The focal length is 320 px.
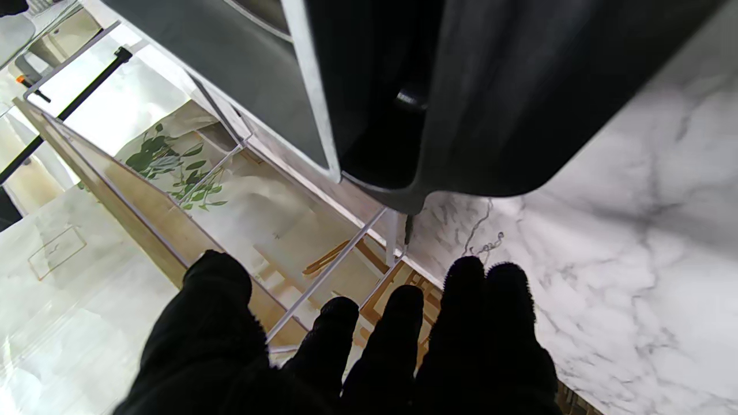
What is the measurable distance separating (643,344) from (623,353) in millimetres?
38

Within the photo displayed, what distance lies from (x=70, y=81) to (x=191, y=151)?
76.0 cm

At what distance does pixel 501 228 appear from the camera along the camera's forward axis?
23.2 cm

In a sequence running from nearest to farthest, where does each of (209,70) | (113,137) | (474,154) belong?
(474,154) → (209,70) → (113,137)

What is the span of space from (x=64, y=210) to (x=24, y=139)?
2.230 metres

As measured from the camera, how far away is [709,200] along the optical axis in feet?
0.372

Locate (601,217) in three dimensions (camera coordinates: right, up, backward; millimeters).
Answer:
(120, 1, -157)

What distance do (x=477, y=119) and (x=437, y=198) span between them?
0.185m

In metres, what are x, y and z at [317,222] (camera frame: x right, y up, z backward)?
(-0.121, -0.005, -0.853)

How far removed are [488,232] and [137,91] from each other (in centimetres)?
237.4

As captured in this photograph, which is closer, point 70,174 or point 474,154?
point 474,154

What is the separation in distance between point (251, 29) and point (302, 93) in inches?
2.36

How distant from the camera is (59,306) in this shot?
72.0cm

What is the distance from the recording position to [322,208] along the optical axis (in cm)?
86.7

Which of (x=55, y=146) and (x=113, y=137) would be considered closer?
(x=55, y=146)

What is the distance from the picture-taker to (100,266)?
763 millimetres

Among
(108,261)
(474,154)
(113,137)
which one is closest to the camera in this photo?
(474,154)

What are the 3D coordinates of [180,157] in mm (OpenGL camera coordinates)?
(-531, 183, -918)

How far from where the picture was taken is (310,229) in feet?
2.772

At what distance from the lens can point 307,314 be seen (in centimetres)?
74.8

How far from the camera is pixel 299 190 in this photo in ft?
2.881

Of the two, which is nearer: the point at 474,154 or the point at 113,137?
the point at 474,154

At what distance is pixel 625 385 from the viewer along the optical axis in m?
0.295
